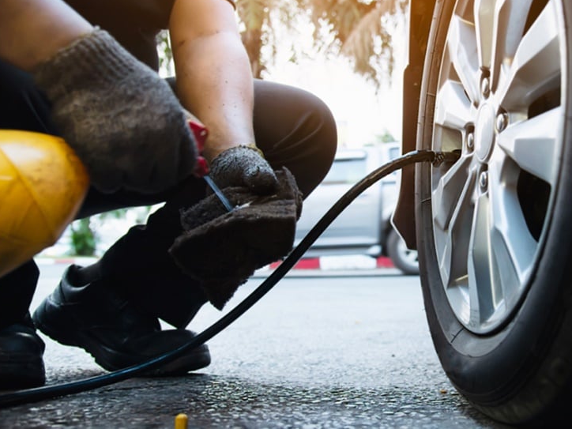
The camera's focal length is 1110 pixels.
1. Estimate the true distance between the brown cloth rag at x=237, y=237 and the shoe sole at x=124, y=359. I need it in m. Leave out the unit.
0.388
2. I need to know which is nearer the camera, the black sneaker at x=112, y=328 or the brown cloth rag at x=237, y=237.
brown cloth rag
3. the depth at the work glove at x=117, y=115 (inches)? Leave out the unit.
44.0
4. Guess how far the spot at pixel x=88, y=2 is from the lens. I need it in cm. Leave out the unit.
142.8
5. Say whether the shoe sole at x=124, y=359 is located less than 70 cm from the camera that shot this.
nope
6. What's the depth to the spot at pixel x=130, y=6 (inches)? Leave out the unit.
57.9
